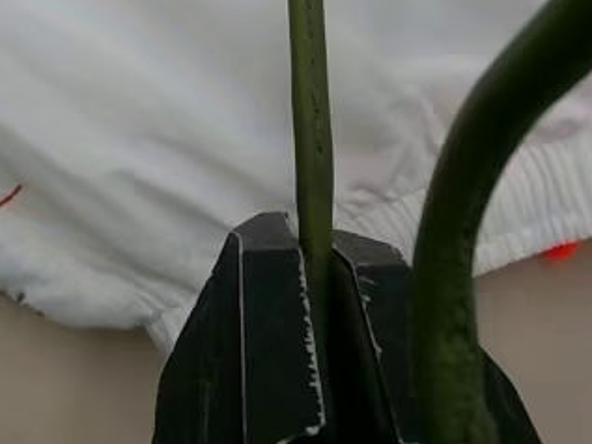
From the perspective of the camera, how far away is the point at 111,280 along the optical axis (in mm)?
162

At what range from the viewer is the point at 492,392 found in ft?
0.209

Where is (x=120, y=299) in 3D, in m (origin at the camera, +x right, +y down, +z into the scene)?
(-0.039, 0.017, 0.161)

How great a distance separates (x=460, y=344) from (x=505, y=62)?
2.3 centimetres

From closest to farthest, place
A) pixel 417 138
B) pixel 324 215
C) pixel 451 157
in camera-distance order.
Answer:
pixel 451 157, pixel 324 215, pixel 417 138

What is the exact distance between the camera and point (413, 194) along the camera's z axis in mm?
151

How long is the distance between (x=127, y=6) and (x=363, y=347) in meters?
0.135

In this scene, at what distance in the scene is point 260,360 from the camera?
2.49 inches

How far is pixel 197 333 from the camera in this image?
7.0 cm

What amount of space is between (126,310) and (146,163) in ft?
0.109

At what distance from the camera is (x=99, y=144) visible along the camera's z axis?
0.164 m

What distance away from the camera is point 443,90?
15.7 centimetres

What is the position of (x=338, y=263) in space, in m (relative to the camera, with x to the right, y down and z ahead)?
(0.004, 0.004, 0.079)

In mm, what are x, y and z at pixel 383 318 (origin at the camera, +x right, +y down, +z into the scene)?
(8, 9, 68)

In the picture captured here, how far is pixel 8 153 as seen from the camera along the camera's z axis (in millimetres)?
161

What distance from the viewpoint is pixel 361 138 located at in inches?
5.97

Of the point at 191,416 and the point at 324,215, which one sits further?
the point at 324,215

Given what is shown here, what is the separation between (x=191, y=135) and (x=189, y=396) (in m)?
0.113

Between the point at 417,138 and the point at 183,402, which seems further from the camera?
the point at 417,138

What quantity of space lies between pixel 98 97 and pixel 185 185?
0.030 metres

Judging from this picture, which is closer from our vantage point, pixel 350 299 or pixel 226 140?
pixel 350 299

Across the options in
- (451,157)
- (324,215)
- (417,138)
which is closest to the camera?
(451,157)
